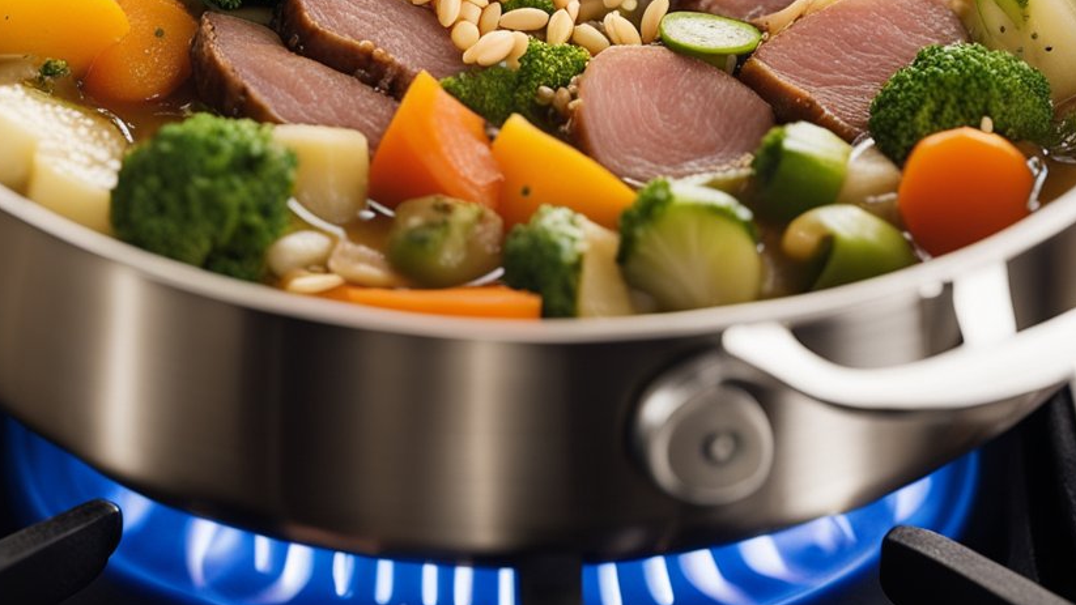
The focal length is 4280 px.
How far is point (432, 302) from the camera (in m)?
0.677
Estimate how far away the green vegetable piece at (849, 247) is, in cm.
68.7
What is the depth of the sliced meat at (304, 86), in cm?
72.5
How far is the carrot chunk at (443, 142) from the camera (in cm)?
70.6
